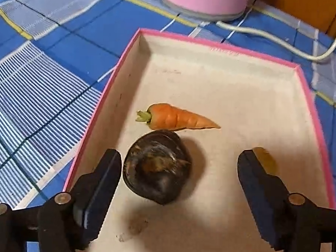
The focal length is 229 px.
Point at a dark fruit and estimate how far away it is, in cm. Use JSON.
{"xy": [158, 173], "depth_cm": 13.9}
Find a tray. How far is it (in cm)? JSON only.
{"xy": [267, 100], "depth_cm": 23.4}
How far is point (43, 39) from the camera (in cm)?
26.0
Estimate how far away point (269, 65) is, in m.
0.242
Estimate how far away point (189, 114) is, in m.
0.189
